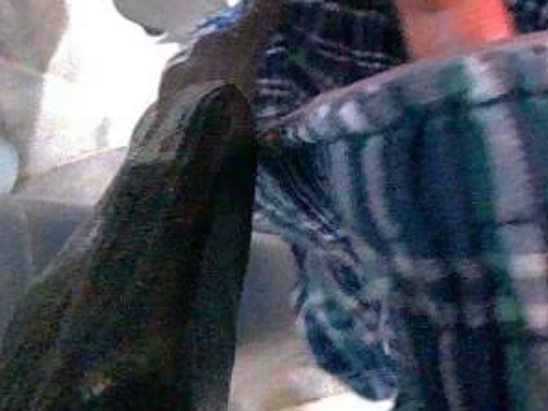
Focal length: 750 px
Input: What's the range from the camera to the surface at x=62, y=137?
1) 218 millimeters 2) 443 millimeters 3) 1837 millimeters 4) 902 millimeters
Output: 4) 902 millimeters
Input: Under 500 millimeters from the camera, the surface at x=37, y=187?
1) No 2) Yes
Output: 1) No
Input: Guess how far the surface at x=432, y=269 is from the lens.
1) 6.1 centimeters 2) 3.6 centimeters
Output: 1) 6.1 centimeters
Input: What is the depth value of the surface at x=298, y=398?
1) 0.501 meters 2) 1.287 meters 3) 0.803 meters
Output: 3) 0.803 meters
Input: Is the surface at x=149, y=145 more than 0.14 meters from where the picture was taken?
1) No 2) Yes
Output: 1) No
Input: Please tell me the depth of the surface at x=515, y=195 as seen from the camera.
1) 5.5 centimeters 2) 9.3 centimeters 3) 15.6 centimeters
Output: 1) 5.5 centimeters
